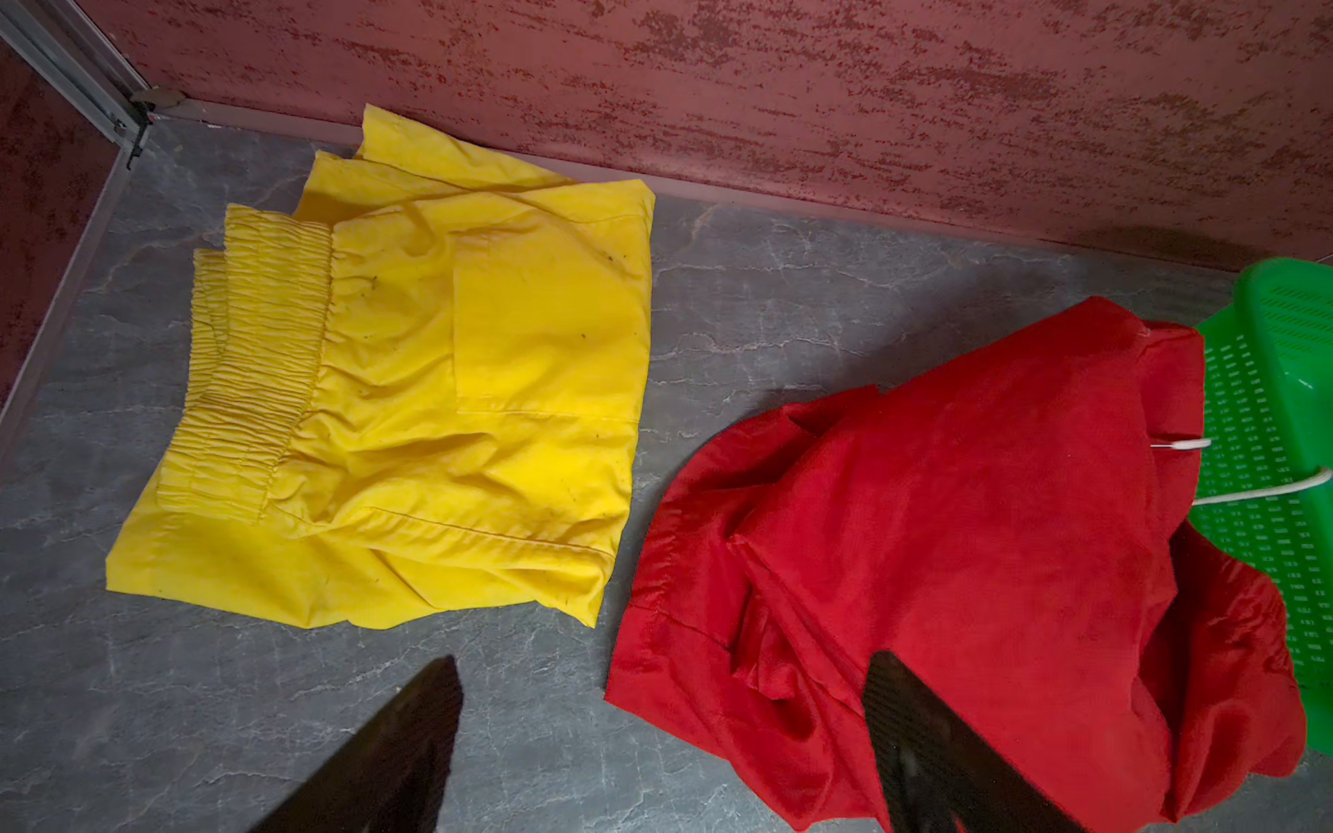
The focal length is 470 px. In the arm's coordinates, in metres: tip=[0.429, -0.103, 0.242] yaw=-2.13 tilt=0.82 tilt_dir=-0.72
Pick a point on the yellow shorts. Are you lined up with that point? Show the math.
Yellow shorts: pixel (391, 475)
Where the gripper would land if lowered vertically: (598, 622)
Gap right in the picture ≈ -0.125 m
Gap up in the picture ≈ 0.077 m
Picture right, in the arm's axes = (cos(yaw), sin(yaw)) = (cos(-2.13), sin(-2.13)) = (-0.531, -0.848)
Picture up, in the arm's axes = (-sin(yaw), cos(yaw)) = (0.848, -0.531)
Move = gap right * picture right + gap up * picture up = -0.125 * (-0.531, -0.848) + 0.077 * (0.848, -0.531) = (0.132, 0.065) m
Target = tip + move = (0.429, -0.103) + (0.132, 0.065) = (0.561, -0.038) m
Length of the move = sqrt(0.132^2 + 0.065^2) = 0.147 m
Lined up (within 0.02 m)? 0.147 >= 0.02, so no
